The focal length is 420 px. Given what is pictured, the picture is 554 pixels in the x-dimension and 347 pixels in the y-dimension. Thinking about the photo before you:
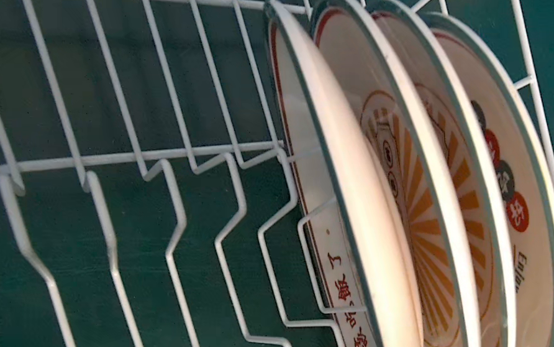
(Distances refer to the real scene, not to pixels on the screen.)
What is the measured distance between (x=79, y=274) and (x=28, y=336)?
1.33 inches

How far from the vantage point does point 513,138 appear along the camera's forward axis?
0.14 metres

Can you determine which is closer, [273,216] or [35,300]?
[35,300]

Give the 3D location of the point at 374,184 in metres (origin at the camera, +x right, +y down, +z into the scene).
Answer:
(0.026, 0.003, 0.112)

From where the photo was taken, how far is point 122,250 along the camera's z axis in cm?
24.8

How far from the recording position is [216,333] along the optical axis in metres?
0.25

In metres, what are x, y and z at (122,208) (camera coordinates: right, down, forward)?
(-0.078, 0.021, 0.253)

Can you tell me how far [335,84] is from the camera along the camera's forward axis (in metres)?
0.13

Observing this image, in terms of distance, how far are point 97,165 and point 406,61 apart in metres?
0.17

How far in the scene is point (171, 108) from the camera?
0.28 meters

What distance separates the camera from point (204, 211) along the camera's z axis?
267mm

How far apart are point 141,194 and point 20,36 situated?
0.08 meters

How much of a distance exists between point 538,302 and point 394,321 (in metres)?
0.07

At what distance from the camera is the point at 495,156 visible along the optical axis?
147 mm

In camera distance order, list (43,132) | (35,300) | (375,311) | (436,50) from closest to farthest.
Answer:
(375,311) → (436,50) → (35,300) → (43,132)

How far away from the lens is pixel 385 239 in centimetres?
10.6

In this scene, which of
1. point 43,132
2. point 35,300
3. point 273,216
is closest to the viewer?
point 35,300

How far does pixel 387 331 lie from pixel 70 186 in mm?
197

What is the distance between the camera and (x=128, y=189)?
0.26 m

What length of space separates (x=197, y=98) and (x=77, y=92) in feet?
0.19

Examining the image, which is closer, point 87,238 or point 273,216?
point 87,238

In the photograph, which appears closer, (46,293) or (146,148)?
(46,293)

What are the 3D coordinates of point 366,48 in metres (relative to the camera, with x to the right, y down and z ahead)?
(0.031, -0.038, 0.150)
